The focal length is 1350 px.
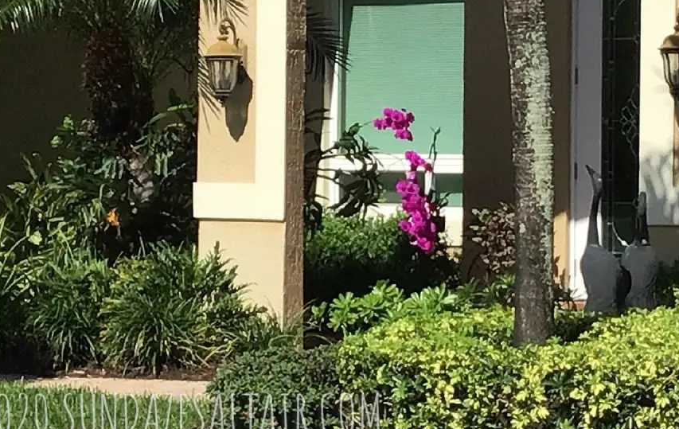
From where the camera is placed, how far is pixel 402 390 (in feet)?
22.0

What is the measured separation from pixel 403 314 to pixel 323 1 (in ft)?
17.9

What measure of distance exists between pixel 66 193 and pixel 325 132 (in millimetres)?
3902

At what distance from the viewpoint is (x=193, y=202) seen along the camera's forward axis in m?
10.3

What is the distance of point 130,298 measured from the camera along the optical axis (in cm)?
944

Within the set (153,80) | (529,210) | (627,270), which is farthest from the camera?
(153,80)

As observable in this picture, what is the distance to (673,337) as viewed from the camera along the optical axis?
6.92m

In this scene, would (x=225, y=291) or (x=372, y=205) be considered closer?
(x=225, y=291)

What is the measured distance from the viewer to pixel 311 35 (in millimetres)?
11603

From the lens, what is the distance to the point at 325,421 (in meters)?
6.94

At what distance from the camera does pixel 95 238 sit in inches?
418

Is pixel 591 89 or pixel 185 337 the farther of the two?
pixel 591 89

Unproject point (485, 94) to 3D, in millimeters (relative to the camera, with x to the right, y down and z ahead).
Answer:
(1327, -1095, 12229)

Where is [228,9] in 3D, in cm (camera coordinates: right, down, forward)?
(-81, -149, 981)

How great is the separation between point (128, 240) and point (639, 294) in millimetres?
4141

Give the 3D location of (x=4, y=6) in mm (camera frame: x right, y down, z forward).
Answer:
(-2412, -1496, 9751)

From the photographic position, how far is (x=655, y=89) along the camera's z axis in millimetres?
9135

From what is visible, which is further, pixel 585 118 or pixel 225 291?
pixel 585 118

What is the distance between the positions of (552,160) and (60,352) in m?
4.16

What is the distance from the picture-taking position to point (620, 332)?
736cm

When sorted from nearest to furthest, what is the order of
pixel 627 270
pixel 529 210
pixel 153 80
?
pixel 529 210 → pixel 627 270 → pixel 153 80

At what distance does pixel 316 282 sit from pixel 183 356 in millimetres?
2598

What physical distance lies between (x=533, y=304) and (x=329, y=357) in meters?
1.14
